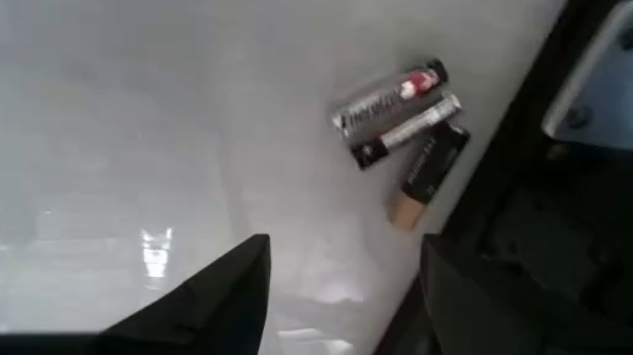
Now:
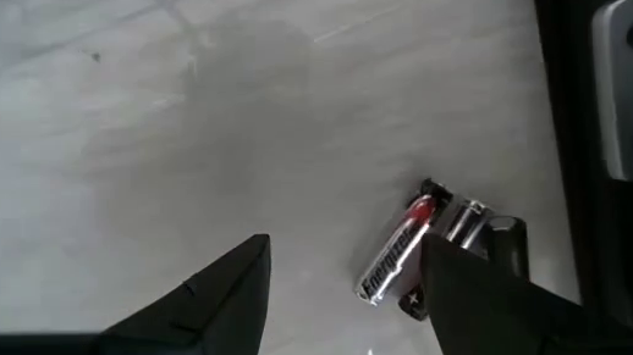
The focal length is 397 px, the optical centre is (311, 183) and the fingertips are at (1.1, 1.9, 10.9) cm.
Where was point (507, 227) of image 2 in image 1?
[461, 130]
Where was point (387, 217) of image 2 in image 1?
[382, 74]
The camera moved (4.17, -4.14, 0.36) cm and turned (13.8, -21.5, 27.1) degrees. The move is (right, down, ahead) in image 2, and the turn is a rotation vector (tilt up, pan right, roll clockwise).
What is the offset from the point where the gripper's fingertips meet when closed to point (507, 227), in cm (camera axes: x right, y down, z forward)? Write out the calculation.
Same point in image 1: (461, 130)
Lens distortion: small
With the camera's turn undone = (461, 130) rotated by (-13.8, 21.5, -27.1) degrees = (626, 107)
Parallax in y = 107 - 227 = -120 px
Pixels from centre = 107 - 183 = -76 px
Depth = (focal length * move down - pixels from centre * move ahead) / parallax = (397 * (-4.14) - (-76) * 0.36) / (-120) = (-1643.58 - (-27.36)) / (-120) = -1616.22 / (-120) = 13.5 cm
Right of the camera = (x - centre x) * depth / focal length = (507 - 311) * 13.5 / 397 = 6.7 cm
Down from the camera = (y - centre y) * depth / focal length = (227 - 183) * 13.5 / 397 = 1.5 cm
Offset = (right, down, depth) - fingertips = (6.7, 1.5, 13.5) - (1.1, 1.9, 10.9) = (5.6, -0.4, 2.6) cm
If I closed now, would that point be between the fingertips? no
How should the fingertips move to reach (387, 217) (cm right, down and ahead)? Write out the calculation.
Same point in image 1: (382, 74)
Lens distortion: small
With the camera's turn undone = (382, 74) rotated by (-13.8, 21.5, -27.1) degrees = (499, 104)
Parallax in y = 104 - 217 = -113 px
Pixels from centre = 104 - 183 = -79 px
Depth = (focal length * move down - pixels from centre * move ahead) / parallax = (397 * (-4.14) - (-79) * 0.36) / (-113) = (-1643.58 - (-28.44)) / (-113) = -1615.14 / (-113) = 14.3 cm
Right of the camera = (x - centre x) * depth / focal length = (387 - 311) * 14.3 / 397 = 2.7 cm
Down from the camera = (y - centre y) * depth / focal length = (217 - 183) * 14.3 / 397 = 1.2 cm
Offset = (right, down, depth) - fingertips = (2.7, 1.2, 14.3) - (1.1, 1.9, 10.9) = (1.6, -0.7, 3.4) cm
If I closed now, would that point be between the fingertips? no
